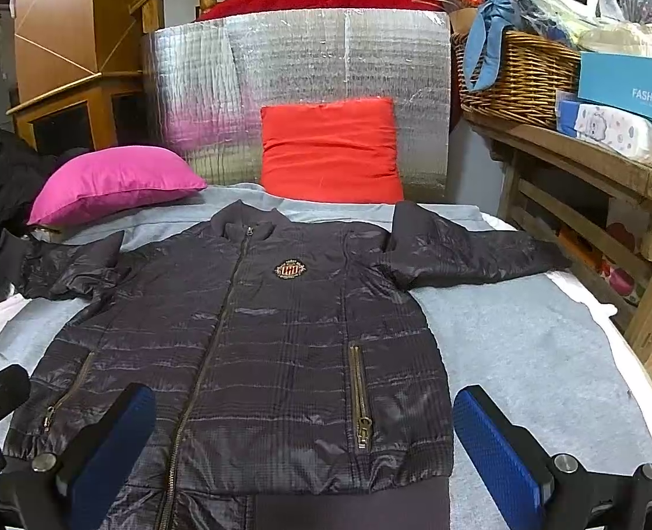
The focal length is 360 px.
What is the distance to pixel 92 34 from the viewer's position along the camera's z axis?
744 mm

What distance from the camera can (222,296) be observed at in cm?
51.5

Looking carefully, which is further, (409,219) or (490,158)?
(490,158)

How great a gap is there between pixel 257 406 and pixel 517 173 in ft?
3.755

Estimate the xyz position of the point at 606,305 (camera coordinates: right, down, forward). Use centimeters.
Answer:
(48.8, 6.5, 47.8)

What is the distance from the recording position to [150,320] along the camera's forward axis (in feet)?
1.520

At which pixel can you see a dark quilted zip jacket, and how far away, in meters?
(249, 371), 0.372 meters

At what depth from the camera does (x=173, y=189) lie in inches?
27.93

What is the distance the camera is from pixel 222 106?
1058 millimetres

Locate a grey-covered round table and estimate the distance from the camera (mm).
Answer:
[535, 353], 401 mm

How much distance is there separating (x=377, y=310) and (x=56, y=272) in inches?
25.80

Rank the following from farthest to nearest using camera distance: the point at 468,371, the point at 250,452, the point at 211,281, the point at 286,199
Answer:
the point at 286,199
the point at 211,281
the point at 468,371
the point at 250,452

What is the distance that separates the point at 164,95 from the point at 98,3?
424 mm

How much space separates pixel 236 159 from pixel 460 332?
0.966m

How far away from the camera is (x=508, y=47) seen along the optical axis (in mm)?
615

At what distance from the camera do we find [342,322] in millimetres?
450

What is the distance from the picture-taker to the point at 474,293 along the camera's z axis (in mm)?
515

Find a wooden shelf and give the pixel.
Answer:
[645, 184]

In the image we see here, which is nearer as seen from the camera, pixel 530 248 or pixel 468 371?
pixel 468 371

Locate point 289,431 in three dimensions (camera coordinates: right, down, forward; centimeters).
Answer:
(-3.1, 15.1, 30.1)
